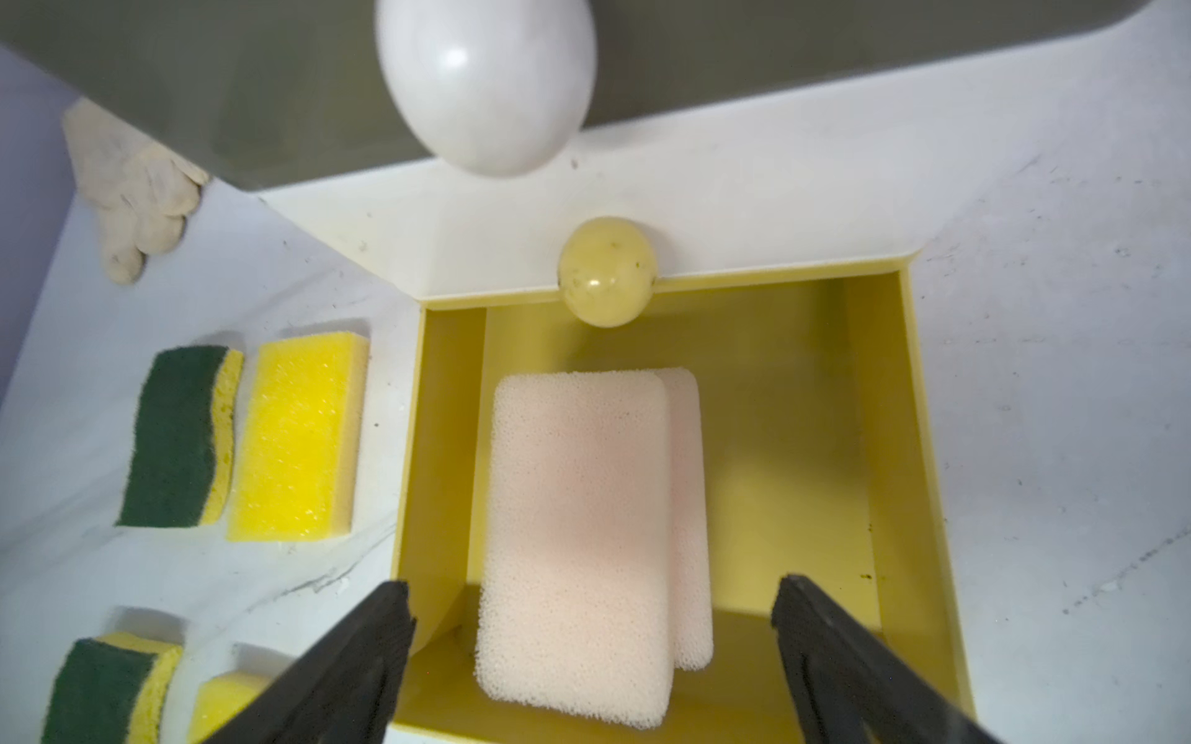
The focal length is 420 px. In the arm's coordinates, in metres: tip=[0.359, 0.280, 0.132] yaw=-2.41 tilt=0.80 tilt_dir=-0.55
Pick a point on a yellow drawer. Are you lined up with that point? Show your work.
Yellow drawer: at (796, 347)
Where the gripper would land, going straight down: (638, 563)
Gap right in the image ≈ 0.070 m
Gap up in the image ≈ 0.087 m
Image right, in the arm's axes = (cos(yaw), sin(yaw)) = (cos(-2.41), sin(-2.41)) = (-0.744, -0.668)
Image up, in the arm's axes = (-sin(yaw), cos(yaw)) = (0.668, -0.744)
Move = gap right × image right + gap up × image up = 0.070 × (-0.744, -0.668) + 0.087 × (0.668, -0.744) = (0.006, -0.111) m
Goal = tip + move = (0.359, 0.280) + (0.006, -0.111) = (0.365, 0.169) m
Distance to move = √(0.006² + (-0.111)²) = 0.111 m
Lined up (within 0.02 m)? 0.111 ≥ 0.02, so no
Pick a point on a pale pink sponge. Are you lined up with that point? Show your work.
Pale pink sponge: at (572, 644)
Where the gripper would land, going straight down: (638, 563)
Gap right in the image ≈ -0.025 m
Gap up in the image ≈ -0.026 m
Image right, in the arm's axes = (cos(yaw), sin(yaw)) = (cos(-2.41), sin(-2.41)) = (-0.744, -0.668)
Image up, in the arm's axes = (-sin(yaw), cos(yaw)) = (0.668, -0.744)
Move = gap right × image right + gap up × image up = -0.025 × (-0.744, -0.668) + (-0.026) × (0.668, -0.744) = (0.001, 0.036) m
Goal = tip + move = (0.359, 0.280) + (0.001, 0.036) = (0.360, 0.316) m
Distance to move = √(0.001² + 0.036²) = 0.036 m
Lined up (within 0.02 m)? 0.036 ≥ 0.02, so no
